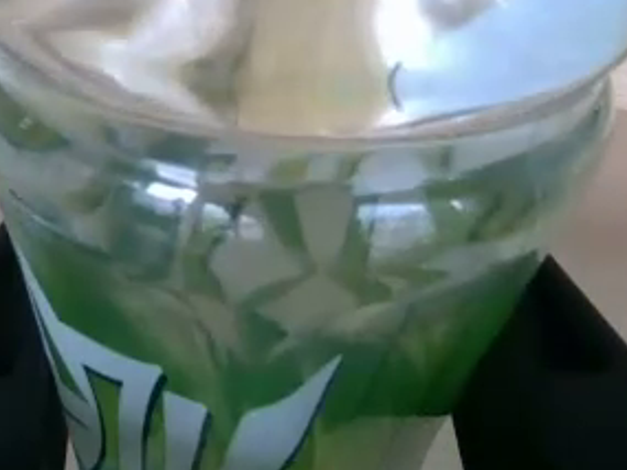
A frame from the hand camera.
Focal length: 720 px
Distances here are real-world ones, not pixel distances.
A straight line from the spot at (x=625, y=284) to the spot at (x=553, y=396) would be 26.5 cm long.
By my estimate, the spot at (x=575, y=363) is 9.0 cm from the camera.
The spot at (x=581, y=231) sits 35.2 cm from the camera.
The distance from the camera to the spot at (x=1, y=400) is 7.4 cm.
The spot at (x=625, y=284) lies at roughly 32.7 cm from the camera.
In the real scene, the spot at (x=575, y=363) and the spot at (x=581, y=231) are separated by 27.7 cm, point to point.
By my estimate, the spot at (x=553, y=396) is 8.2 cm from the camera.
